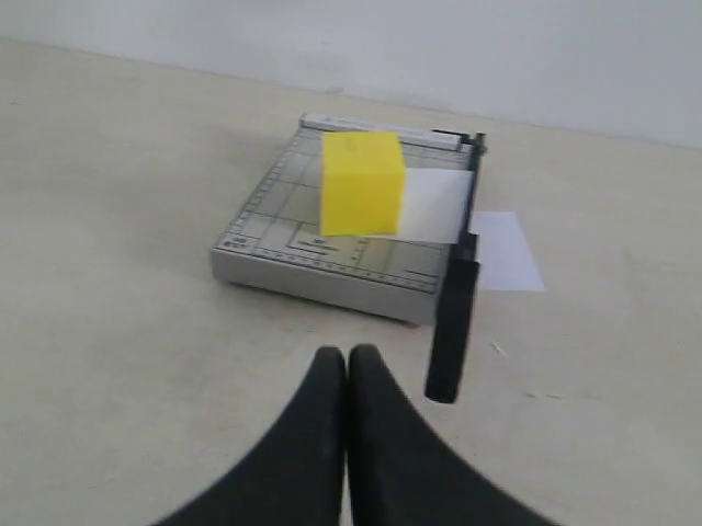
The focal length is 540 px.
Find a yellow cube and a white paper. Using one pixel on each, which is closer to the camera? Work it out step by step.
Yellow cube: pixel (362, 161), depth ≈ 40.4 cm
White paper: pixel (508, 265), depth ≈ 46.7 cm
Compare the depths: 40.4 < 46.7
Closer to the camera: yellow cube
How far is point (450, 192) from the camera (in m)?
0.481
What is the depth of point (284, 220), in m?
0.444
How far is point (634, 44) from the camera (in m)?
0.577
